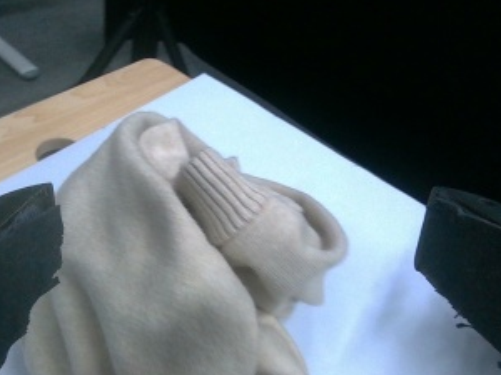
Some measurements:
(1) 70 mm: is the ribbed cuff at (224,199) wider than that? Answer in JSON.
Solution: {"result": false}
(2) Looking at this photo, what's the depth of the ribbed cuff at (224,199) (millimetres)? Answer in JSON.
Solution: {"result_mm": 178}
